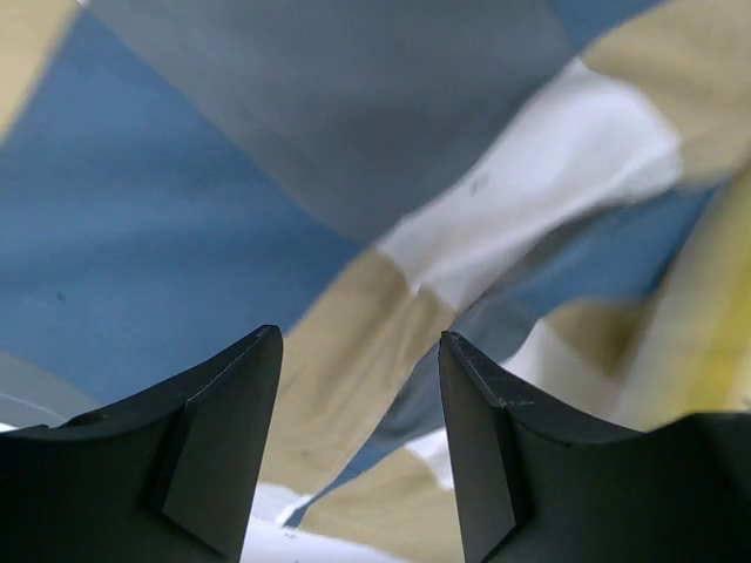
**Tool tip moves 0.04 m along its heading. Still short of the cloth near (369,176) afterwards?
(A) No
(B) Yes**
B

